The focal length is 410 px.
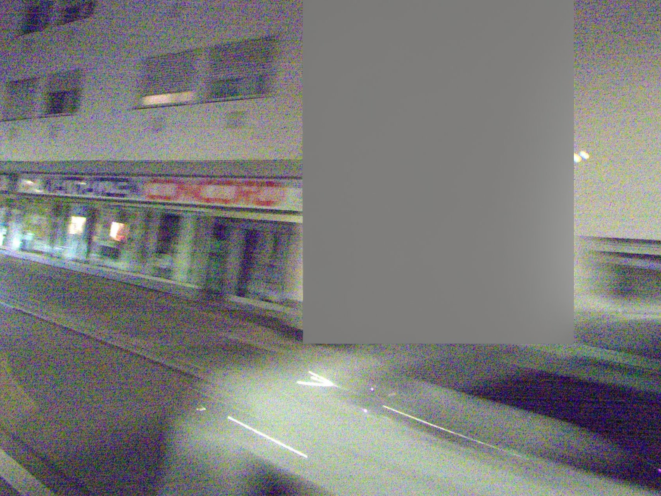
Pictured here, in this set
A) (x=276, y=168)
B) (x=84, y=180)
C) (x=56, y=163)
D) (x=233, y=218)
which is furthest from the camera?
(x=84, y=180)

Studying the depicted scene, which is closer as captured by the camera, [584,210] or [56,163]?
[584,210]

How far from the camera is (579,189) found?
534cm

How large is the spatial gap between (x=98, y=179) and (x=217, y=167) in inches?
238

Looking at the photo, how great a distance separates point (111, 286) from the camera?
11.3 metres

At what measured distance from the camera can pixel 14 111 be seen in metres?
14.0

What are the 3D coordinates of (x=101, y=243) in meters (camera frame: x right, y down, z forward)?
(-7.47, -0.14, 13.44)

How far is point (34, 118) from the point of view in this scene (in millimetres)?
13243

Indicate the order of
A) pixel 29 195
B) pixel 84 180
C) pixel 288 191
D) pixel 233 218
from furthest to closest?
pixel 29 195, pixel 84 180, pixel 233 218, pixel 288 191

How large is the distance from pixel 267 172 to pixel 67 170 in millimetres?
8283

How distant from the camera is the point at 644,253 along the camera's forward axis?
502cm

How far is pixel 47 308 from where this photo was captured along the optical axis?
23.6 ft

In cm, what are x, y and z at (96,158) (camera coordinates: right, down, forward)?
(-642, -234, 1141)

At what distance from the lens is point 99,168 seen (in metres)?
12.3

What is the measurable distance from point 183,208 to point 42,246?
24.3 ft

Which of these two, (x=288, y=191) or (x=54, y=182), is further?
(x=54, y=182)

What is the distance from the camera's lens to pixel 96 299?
8.79m

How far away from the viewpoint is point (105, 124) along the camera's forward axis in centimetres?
1142

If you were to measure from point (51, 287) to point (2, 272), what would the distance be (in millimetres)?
2737

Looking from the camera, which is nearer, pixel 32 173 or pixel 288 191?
pixel 288 191

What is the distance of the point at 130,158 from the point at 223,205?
2.64m

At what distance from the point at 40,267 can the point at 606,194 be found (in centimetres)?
1544

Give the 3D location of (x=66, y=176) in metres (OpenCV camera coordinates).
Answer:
(-9.09, -2.37, 14.31)
